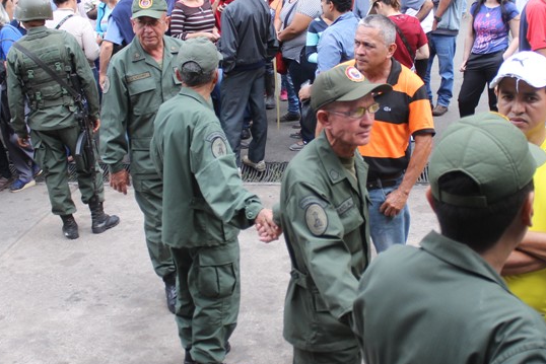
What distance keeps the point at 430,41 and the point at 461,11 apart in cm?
65

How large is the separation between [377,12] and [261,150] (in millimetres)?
2212

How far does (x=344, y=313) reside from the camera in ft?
9.64

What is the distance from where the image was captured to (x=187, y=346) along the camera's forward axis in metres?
4.86

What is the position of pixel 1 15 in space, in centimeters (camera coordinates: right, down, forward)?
(-275, -169, 846)

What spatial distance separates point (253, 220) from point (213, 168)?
0.41 m

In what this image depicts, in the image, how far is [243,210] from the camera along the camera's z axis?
13.6ft

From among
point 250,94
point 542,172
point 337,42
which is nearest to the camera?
point 542,172

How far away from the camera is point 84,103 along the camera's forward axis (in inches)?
279

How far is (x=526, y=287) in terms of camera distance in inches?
121

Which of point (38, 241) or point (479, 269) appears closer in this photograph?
point (479, 269)

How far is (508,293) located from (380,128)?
287cm

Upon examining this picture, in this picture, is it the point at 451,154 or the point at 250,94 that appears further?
the point at 250,94

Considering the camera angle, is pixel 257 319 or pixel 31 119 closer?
pixel 257 319

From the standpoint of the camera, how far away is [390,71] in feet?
14.8

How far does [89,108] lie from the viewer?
713 cm

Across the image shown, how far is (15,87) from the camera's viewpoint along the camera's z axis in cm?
688

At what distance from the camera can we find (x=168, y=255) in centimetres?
566

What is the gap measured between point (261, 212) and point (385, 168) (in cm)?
101

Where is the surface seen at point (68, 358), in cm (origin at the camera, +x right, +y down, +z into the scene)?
(-127, 110, 525)

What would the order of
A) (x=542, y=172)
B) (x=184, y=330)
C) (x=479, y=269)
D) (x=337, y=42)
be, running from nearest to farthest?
(x=479, y=269) < (x=542, y=172) < (x=184, y=330) < (x=337, y=42)

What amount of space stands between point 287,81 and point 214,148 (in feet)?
20.4

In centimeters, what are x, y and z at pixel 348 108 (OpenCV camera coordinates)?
(30, -29, 326)
